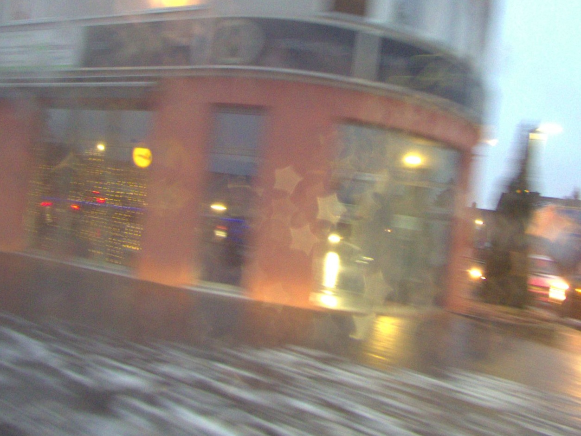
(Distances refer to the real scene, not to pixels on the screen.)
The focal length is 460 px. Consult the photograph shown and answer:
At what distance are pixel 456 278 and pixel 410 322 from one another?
1870 mm

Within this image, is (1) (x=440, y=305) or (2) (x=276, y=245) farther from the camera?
(1) (x=440, y=305)

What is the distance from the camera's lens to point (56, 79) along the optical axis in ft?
27.3

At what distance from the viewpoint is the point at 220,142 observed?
24.0 ft

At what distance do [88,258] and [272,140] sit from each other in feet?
13.1

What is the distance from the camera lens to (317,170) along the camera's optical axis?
7.00m

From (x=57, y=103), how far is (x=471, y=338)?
8.26 m

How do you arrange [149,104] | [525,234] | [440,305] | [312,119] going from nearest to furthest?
[312,119], [149,104], [440,305], [525,234]

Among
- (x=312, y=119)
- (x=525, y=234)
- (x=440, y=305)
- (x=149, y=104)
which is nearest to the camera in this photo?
(x=312, y=119)

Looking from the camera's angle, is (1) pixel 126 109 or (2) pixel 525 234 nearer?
(1) pixel 126 109

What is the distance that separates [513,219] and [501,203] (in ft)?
1.44

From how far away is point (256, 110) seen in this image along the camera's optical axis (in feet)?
23.5

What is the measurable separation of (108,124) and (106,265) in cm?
244

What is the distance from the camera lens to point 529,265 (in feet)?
32.1

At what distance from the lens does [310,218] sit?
276 inches

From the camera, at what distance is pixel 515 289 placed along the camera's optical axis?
9.67 m

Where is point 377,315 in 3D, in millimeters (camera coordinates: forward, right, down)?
(7428, 1412, 1508)

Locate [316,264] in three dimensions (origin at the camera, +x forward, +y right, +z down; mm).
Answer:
(7023, 399, 690)

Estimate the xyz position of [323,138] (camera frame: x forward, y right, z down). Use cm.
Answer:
(701, 51, -116)

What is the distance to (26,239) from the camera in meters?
8.84

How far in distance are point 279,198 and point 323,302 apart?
1727mm

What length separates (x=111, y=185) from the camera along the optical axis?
8149mm

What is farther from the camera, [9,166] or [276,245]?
[9,166]
